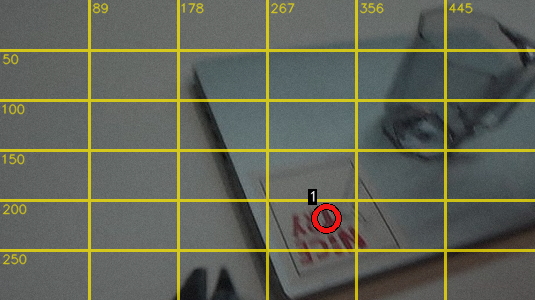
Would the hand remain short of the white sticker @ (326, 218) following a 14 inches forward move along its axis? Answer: no
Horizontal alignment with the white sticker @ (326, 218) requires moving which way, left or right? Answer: right
